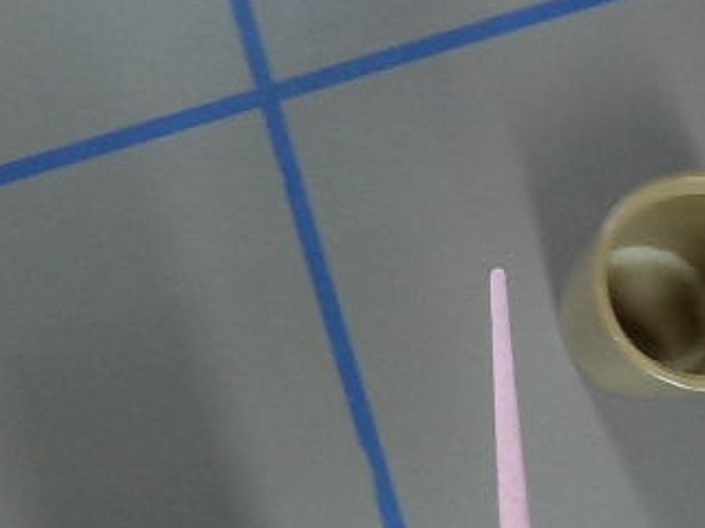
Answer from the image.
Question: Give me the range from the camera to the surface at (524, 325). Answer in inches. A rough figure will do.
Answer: It's about 19 in away.

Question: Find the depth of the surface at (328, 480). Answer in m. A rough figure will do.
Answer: About 0.49 m from the camera.

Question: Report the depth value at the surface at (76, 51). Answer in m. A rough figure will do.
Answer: About 0.53 m.

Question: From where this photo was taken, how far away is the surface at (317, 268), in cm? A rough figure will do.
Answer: Roughly 50 cm from the viewpoint.

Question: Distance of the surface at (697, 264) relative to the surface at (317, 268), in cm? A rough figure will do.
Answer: That's roughly 18 cm.

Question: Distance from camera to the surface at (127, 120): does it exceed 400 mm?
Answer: yes

